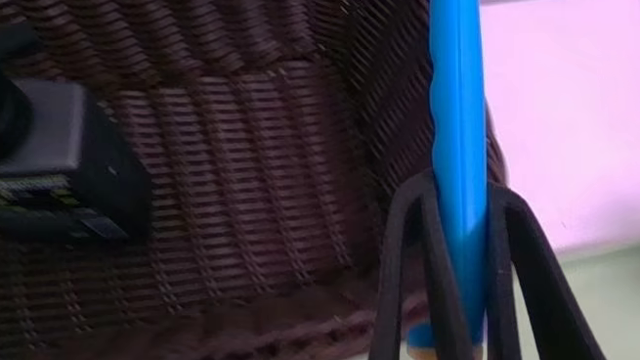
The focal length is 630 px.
Comparing the black bottle at x=4, y=144 and the blue-handled utensil at x=457, y=135, the smaller distance from the camera belongs to the blue-handled utensil.
The range from the camera to pixel x=95, y=317 is 314 mm.
The estimated depth of pixel x=384, y=3 from the camera is 296 mm.
As the crow flies, the blue-handled utensil at x=457, y=135 to pixel x=615, y=351 is 256 mm.
Along the camera's viewing axis, pixel x=303, y=182 is 336 mm out.
Between pixel x=17, y=34 and pixel x=192, y=131, the nearer to the camera turns out to be pixel x=17, y=34.
Pixel x=615, y=351 is at a depth of 307 mm.
The picture puts pixel x=139, y=308 at a depth of 315 mm.
